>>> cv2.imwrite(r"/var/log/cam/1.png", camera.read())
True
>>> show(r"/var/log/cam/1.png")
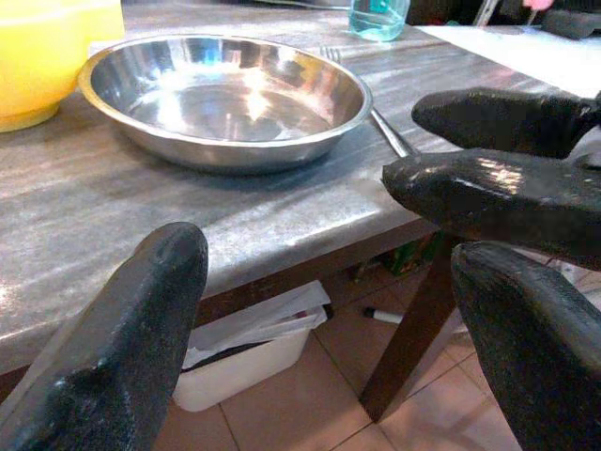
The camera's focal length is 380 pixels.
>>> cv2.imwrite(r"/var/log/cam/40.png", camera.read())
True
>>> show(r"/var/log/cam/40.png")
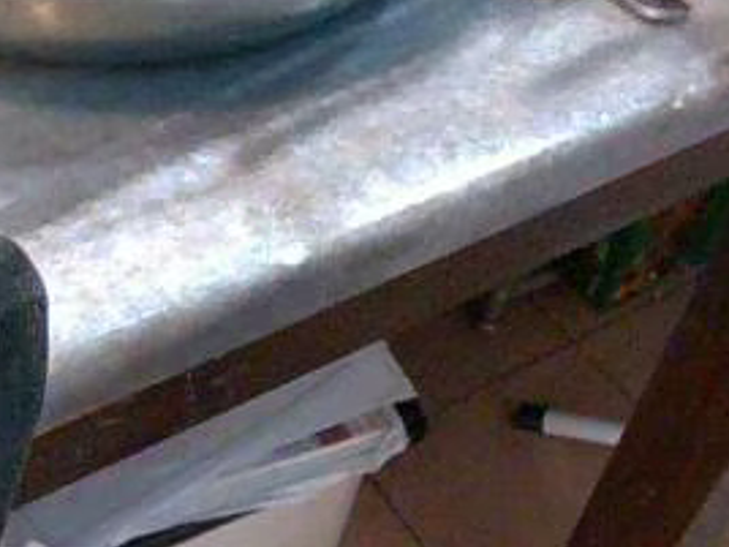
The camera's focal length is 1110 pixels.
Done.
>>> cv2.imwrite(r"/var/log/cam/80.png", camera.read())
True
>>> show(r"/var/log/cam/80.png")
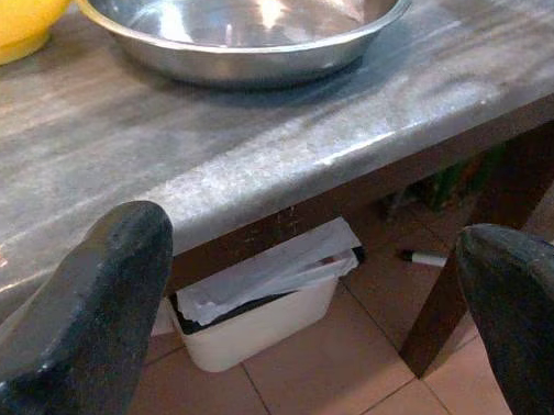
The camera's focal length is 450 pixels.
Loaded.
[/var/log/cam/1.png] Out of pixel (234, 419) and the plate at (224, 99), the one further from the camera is pixel (234, 419).
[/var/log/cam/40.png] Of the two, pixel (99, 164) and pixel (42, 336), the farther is pixel (99, 164).
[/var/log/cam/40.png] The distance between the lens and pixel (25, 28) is 18.3 cm.
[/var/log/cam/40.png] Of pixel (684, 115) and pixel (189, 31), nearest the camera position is pixel (189, 31).
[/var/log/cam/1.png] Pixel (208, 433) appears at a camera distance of 78.0 cm.
